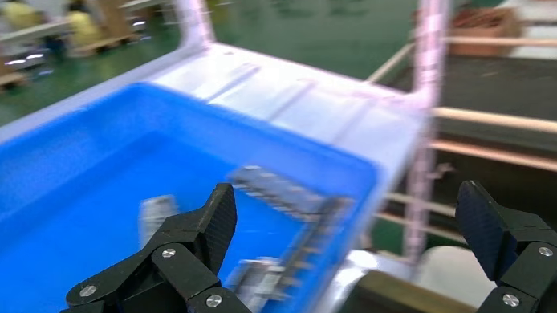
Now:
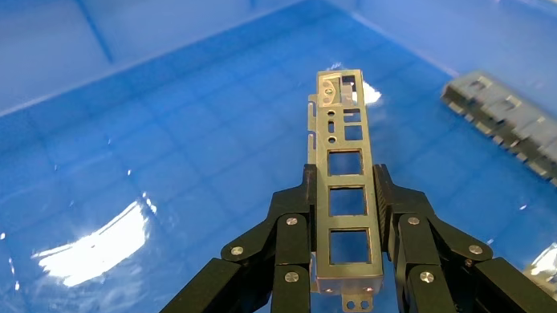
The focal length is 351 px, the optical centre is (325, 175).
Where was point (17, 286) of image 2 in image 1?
out of view
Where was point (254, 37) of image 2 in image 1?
[110, 169]
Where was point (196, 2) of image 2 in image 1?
[63, 157]
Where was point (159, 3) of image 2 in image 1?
[36, 165]
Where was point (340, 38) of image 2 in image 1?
[170, 157]
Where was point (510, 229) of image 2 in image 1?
[267, 243]
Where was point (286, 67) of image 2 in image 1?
[134, 184]
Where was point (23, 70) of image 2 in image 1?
out of view
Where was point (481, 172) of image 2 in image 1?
[254, 217]
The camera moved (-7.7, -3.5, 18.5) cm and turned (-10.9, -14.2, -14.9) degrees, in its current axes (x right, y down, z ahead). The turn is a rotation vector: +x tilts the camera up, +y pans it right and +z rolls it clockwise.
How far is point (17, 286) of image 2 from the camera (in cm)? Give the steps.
Same point in image 1: out of view, so can't triangulate
Depth ≈ 16.3 cm
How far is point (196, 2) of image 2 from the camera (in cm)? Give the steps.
Same point in image 1: (63, 157)
Lens distortion: small
Corrected for the turn = (63, 157) rotated by (10.9, 14.2, 14.9) degrees = (191, 45)
Shift in y = 45 − 2 = 43 px
Pixels from centre = 45 − 175 = -130 px
Depth = (focal length × move down − pixels from centre × move ahead) ÷ shift = (351 × (-3.5) − (-130) × 18.5) ÷ 43 = (-1228.5 − (-2405)) ÷ 43 = 1176.5 ÷ 43 = 27.4 cm
